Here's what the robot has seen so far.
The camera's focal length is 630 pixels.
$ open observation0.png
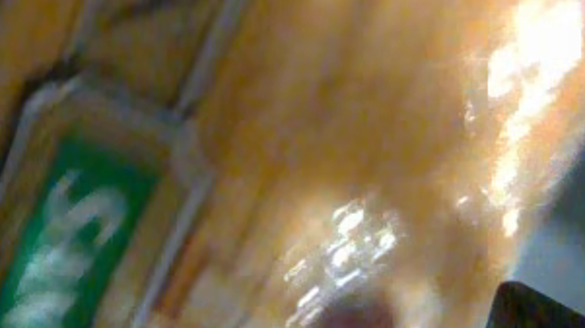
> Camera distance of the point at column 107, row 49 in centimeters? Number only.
8.8
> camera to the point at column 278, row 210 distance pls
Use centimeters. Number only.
10.1
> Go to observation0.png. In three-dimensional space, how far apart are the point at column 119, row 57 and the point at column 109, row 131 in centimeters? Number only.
1.1
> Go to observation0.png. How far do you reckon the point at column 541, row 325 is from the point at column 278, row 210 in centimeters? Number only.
3.8
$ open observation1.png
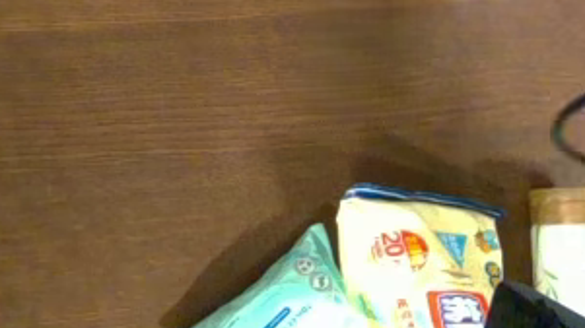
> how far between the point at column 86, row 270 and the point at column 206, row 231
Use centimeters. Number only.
9.0
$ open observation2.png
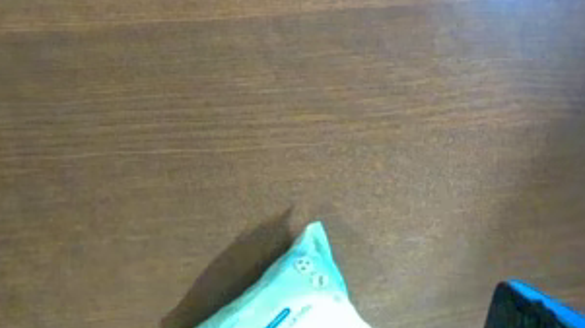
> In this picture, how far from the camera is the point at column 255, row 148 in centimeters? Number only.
47.8
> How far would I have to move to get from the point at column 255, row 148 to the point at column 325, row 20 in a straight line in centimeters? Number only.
11.9
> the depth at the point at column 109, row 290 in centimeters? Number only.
44.0
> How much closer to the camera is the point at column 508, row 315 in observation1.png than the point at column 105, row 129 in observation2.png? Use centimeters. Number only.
35.4
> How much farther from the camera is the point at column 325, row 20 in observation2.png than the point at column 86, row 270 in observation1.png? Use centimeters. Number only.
7.0
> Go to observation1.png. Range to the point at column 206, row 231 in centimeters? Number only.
46.0
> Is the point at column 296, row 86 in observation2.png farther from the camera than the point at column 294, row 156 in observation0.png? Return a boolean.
True
